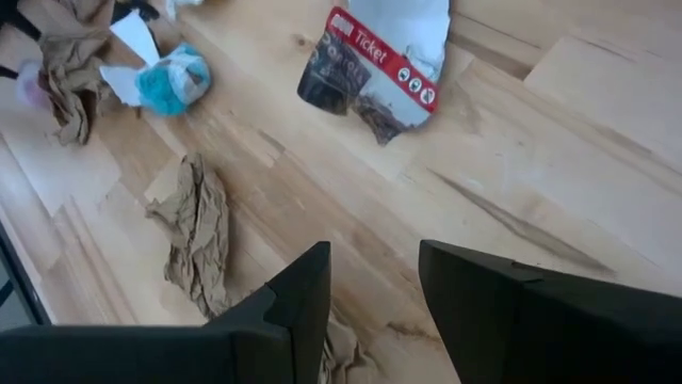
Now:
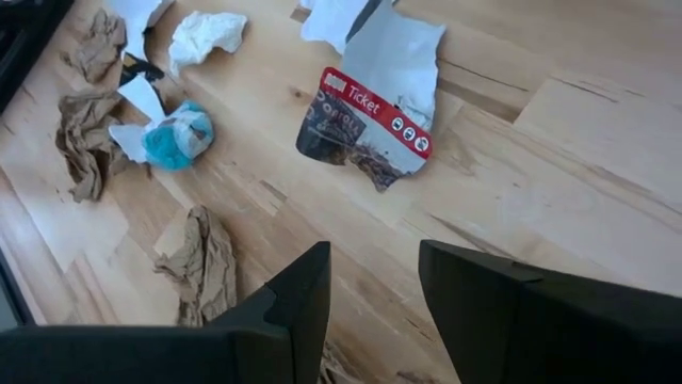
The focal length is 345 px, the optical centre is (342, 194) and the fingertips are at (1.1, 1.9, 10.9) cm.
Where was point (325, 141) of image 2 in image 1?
[328, 87]
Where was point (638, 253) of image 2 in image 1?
[638, 216]
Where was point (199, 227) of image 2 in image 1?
[193, 174]
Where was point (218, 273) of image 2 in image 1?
[211, 221]
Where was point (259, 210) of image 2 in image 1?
[255, 160]
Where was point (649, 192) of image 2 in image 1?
[652, 154]
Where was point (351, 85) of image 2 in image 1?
[358, 30]
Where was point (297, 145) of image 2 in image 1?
[299, 91]
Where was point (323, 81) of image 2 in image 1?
[329, 22]
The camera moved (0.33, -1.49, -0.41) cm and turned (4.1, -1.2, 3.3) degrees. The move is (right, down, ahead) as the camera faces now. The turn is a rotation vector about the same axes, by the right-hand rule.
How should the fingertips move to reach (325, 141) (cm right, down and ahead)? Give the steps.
Same point in image 1: (328, 87)
Lens distortion: small
Corrected for the turn = (328, 87) rotated by (-4.1, 1.2, -3.3) degrees = (330, 114)
Shift in y = 114 − 141 = -27 px
Pixels from centre = 114 − 194 = -80 px
Depth = (focal length × move down − pixels from centre × move ahead) / shift = (345 × (-1.49) − (-80) × (-0.41)) / (-27) = (-514.05 − 32.8) / (-27) = -546.85 / (-27) = 20.3 cm
Right of the camera = (x − centre x) × depth / focal length = (325 − 342) × 20.3 / 345 = -1.0 cm
Down from the camera = (y − centre y) × depth / focal length = (141 − 194) × 20.3 / 345 = -3.1 cm
From the fingertips = (right, down, depth) − fingertips = (-1.0, -3.1, 20.3) − (1.1, 1.9, 10.9) = (-2.1, -5.0, 9.4) cm
Would the fingertips close on that exact spot? no
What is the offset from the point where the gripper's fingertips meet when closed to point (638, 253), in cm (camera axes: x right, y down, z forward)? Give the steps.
Same point in image 1: (638, 216)
Lens distortion: small
Corrected for the turn = (638, 216) rotated by (-4.1, 1.2, -3.3) degrees = (654, 224)
Shift in y = 224 − 253 = -29 px
Pixels from centre = 224 − 194 = 30 px
Depth = (focal length × move down − pixels from centre × move ahead) / shift = (345 × (-1.49) − 30 × (-0.41)) / (-29) = (-514.05 − (-12.3)) / (-29) = -501.75 / (-29) = 17.3 cm
Right of the camera ≈ 15.0 cm
Down from the camera ≈ 3.0 cm
From the fingertips = (right, down, depth) − fingertips = (15.0, 3.0, 17.3) − (1.1, 1.9, 10.9) = (13.9, 1.1, 6.4) cm
Would the fingertips close on that exact spot? no
